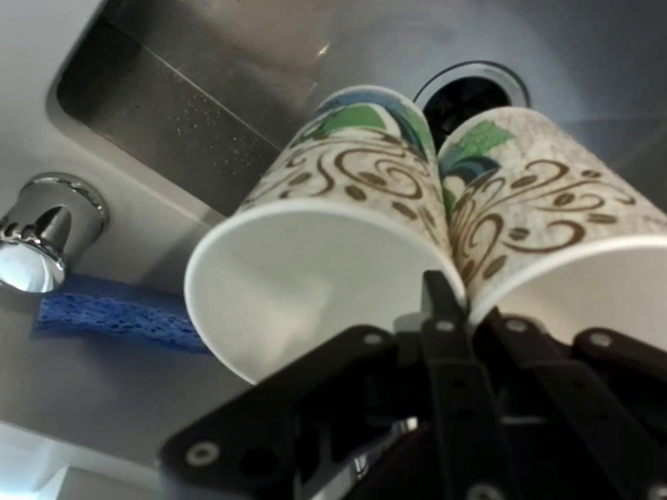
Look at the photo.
Please tell me the depth of the point at (x=14, y=144) as seen from the camera.
Answer:
~28.0 cm
Compare the depth of the point at (x=580, y=137) and the chrome knob at (x=43, y=232); which is closer to the camera?
Answer:
The chrome knob at (x=43, y=232)
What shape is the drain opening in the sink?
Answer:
The drain opening is round.
Camera-to-blue sponge at (x=117, y=316) range?
Answer:
~28.9 cm
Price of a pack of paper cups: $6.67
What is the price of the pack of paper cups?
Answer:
The pack of paper cups costs $6.67.
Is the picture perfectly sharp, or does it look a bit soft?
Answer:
The picture looks a bit soft rather than perfectly sharp.
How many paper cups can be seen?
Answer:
There are two paper cups.
If you stretched a string from the chrome knob at (x=43, y=232) straight to the blue sponge at (x=117, y=316), how long would it be?
Answer:
~5.8 cm
